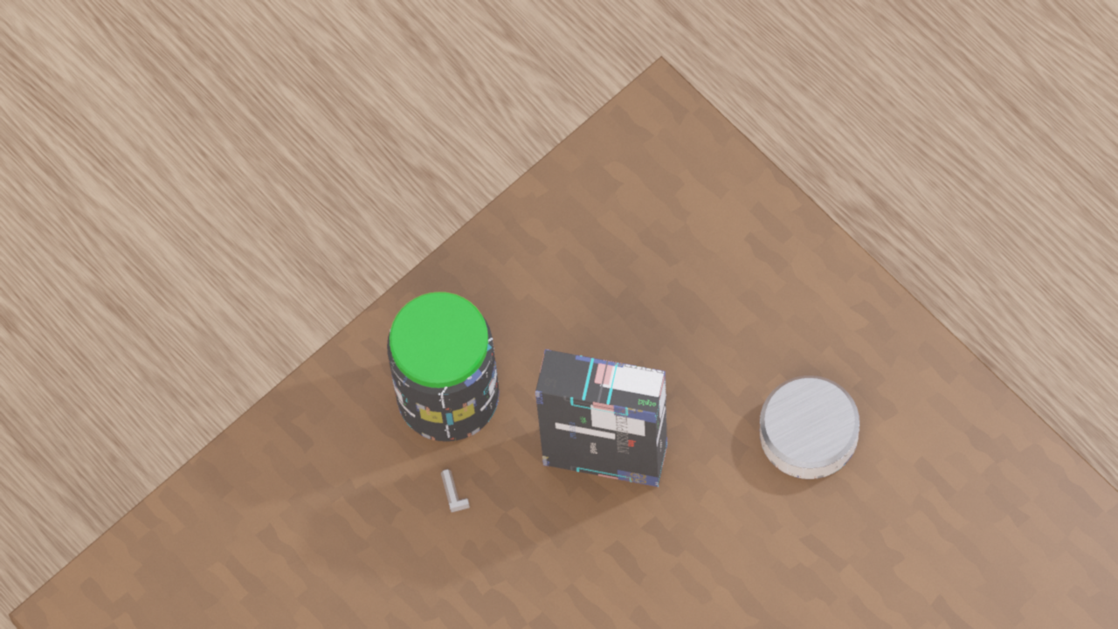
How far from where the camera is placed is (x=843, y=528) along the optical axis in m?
3.574

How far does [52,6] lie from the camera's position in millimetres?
4739

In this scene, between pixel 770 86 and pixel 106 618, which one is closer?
pixel 106 618

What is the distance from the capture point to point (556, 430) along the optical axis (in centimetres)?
351.6

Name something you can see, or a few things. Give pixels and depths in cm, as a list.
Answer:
- can (809, 427): 357.2 cm
- hex key (452, 493): 359.0 cm

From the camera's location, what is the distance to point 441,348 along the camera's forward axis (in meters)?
3.500

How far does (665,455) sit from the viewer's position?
3.603 meters

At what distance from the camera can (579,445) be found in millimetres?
3540

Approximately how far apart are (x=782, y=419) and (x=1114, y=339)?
1.051 m

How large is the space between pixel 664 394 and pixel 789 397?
15.2cm

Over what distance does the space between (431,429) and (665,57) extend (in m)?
1.189

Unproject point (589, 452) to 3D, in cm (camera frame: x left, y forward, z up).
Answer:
(-2.6, 355.1, -11.8)

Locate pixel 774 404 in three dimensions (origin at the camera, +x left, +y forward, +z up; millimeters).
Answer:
(-185, 3581, -78)

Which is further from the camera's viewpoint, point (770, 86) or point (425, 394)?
point (770, 86)

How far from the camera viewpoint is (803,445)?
3567 mm

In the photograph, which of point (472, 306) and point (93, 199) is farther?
point (93, 199)

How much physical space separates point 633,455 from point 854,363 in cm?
23.0

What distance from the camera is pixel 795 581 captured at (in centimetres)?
355.7
